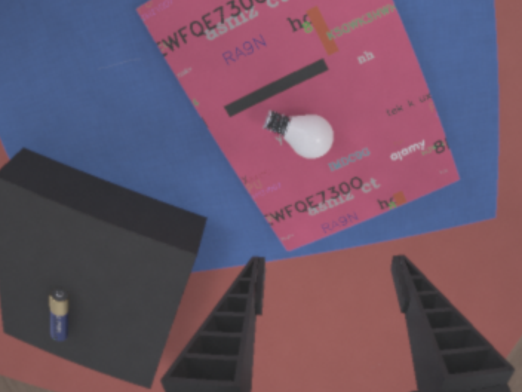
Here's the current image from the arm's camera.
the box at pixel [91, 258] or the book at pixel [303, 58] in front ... The book.
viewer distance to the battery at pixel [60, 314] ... 11 inches.
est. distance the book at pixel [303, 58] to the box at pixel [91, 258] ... 7 inches.
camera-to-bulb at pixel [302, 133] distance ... 9 inches.
